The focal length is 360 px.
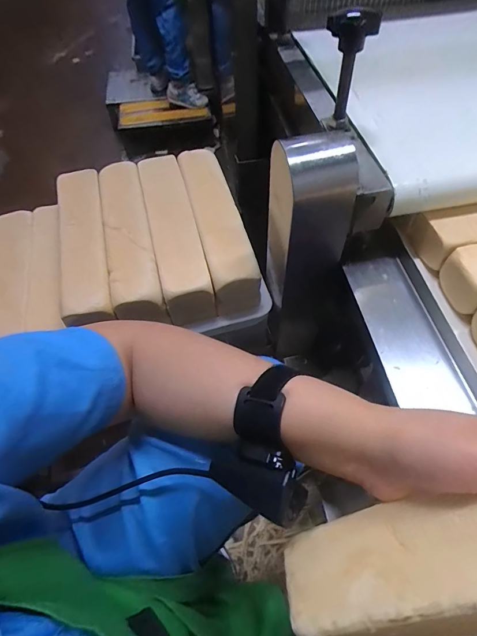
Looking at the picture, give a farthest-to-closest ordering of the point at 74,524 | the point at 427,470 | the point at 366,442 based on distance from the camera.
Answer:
the point at 74,524 → the point at 366,442 → the point at 427,470

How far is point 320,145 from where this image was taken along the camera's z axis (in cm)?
40.3

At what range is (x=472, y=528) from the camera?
0.187 m

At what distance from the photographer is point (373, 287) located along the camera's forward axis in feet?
1.537

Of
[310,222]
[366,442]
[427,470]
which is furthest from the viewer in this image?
[310,222]

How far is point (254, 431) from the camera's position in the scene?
0.258 metres

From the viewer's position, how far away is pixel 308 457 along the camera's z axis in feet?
0.810

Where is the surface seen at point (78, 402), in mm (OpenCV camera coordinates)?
(-116, 62, 259)

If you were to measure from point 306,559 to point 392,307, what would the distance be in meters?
0.310

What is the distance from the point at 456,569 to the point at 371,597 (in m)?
0.052

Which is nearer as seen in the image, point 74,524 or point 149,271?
point 74,524

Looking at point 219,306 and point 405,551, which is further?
point 219,306

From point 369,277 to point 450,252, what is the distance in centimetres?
9.7

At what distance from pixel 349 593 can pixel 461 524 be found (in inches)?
3.10

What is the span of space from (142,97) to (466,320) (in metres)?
2.665

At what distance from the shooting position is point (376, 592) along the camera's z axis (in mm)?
203

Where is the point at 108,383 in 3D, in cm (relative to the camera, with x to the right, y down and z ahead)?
(-10.3, 5.2, 28.3)

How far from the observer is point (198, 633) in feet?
1.194

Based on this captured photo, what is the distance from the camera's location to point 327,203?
1.372ft

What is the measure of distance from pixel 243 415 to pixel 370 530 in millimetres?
106

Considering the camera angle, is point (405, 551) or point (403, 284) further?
point (403, 284)

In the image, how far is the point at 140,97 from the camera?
247.2 centimetres

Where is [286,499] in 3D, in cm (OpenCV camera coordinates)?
(3.1, 11.9, 23.3)
